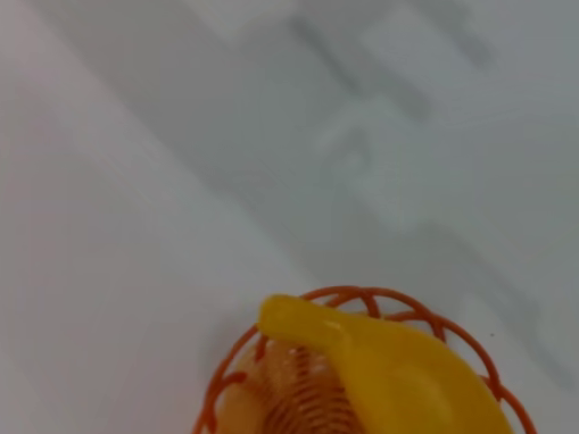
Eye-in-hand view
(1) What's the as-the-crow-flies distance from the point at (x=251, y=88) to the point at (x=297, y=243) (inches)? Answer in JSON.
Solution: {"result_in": 3.0}
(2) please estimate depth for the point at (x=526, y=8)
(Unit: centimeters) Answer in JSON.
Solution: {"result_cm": 38.9}
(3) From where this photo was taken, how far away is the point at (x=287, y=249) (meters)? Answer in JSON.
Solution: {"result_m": 0.282}
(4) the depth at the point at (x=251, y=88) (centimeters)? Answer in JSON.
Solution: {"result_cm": 31.0}
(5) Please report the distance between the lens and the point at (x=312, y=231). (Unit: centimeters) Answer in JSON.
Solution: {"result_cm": 28.9}
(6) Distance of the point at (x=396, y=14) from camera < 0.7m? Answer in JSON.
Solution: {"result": true}
